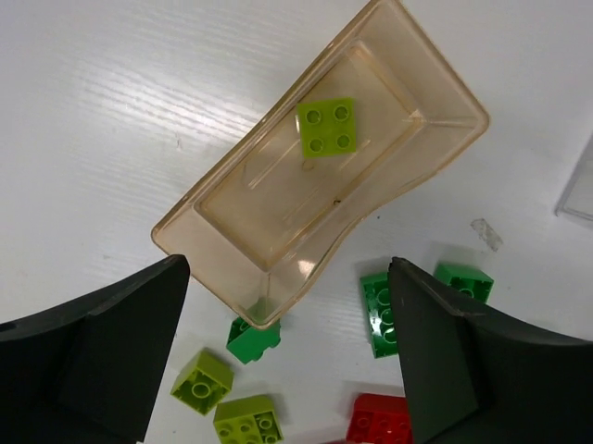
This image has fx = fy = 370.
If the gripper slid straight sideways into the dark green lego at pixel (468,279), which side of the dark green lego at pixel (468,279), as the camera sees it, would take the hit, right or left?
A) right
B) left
B
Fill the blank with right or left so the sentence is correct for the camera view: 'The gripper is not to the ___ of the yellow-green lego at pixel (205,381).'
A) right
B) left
B
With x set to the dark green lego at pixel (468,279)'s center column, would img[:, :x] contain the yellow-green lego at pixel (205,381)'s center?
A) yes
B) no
A
